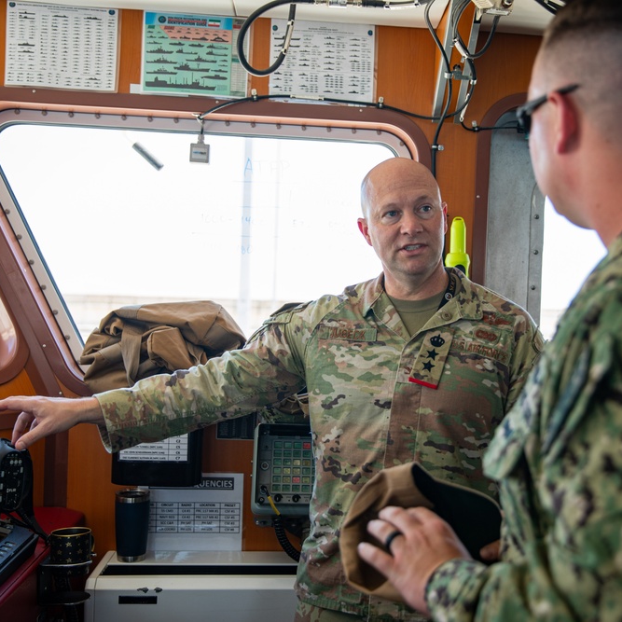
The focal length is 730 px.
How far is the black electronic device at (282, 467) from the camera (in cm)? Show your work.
Opposite edges: (272, 423), (269, 524)
True size ~ 35.5 cm
Apparent size = sqrt((272 - 269)**2 + (524 - 423)**2) = 101 px
Depth = focal length * true size / apparent size = 730 * 35.5 / 101 = 256.6 cm
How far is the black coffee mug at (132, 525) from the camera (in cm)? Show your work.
Opposite edges: (132, 489), (132, 561)
True size ~ 25.6 cm
Apparent size = 561 - 489 = 72 px
Depth = focal length * true size / apparent size = 730 * 25.6 / 72 = 259.6 cm
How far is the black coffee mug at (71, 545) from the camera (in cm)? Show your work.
Opposite edges: (49, 545), (94, 545)
True size ~ 13.9 cm
Apparent size = 94 - 49 = 45 px
Depth = focal length * true size / apparent size = 730 * 13.9 / 45 = 225.5 cm
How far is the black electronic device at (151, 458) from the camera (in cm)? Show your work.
Opposite edges: (111, 458), (202, 458)
True size ~ 32.4 cm
Apparent size = 202 - 111 = 91 px
Depth = focal length * true size / apparent size = 730 * 32.4 / 91 = 259.9 cm
